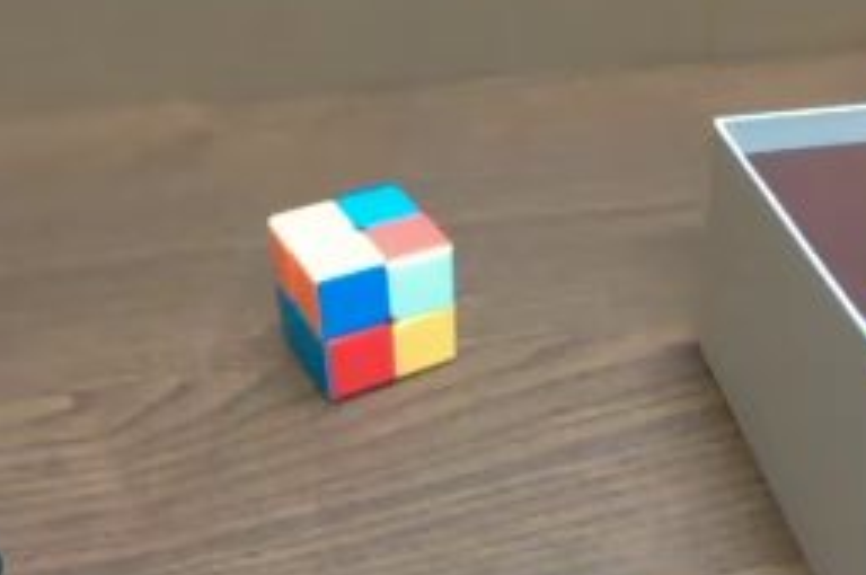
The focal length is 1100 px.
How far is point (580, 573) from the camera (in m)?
0.315
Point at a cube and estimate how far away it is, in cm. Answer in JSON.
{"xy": [360, 248], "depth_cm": 37.1}
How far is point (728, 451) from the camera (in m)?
0.359
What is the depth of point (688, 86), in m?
0.614
